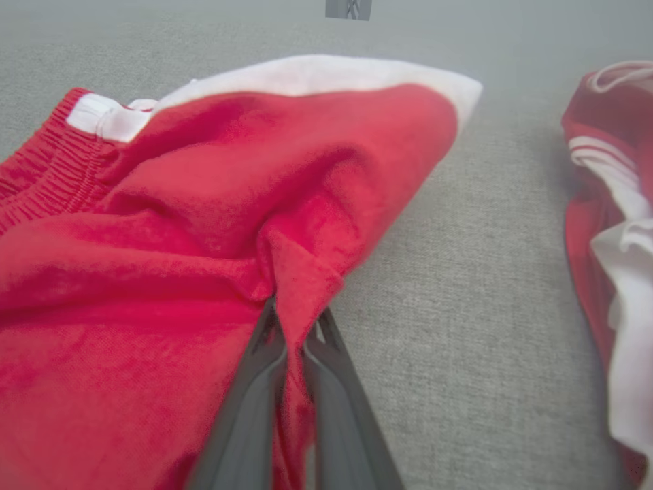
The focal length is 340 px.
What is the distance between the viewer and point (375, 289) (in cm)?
13.7

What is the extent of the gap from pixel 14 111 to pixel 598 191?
0.328 metres

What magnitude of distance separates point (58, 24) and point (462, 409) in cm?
34.9

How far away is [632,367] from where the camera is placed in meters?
0.104

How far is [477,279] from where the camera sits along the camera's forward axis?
0.468 ft

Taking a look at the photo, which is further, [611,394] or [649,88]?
[649,88]

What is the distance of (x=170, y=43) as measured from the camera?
0.250 m

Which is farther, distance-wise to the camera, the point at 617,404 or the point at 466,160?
the point at 466,160

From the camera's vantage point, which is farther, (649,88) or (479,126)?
(479,126)

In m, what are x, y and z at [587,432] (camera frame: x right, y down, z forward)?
(0.084, 0.060, 0.109)

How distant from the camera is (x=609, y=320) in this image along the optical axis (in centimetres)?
11.9

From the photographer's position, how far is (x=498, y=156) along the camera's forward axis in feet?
0.627

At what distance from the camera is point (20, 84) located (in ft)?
0.735

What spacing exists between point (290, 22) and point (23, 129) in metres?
0.200

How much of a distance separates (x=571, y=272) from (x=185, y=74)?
25.7 cm

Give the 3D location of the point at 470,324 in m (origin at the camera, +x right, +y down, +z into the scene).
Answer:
(0.054, 0.030, 0.130)

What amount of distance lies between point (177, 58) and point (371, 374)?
0.260 meters

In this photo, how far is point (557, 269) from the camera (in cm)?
14.7

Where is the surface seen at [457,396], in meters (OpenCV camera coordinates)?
(0.044, 0.052, 0.115)

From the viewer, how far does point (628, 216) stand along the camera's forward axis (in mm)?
131

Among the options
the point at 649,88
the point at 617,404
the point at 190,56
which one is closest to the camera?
the point at 617,404

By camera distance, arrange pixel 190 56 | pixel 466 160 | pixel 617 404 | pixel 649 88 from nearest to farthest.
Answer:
pixel 617 404 → pixel 649 88 → pixel 466 160 → pixel 190 56
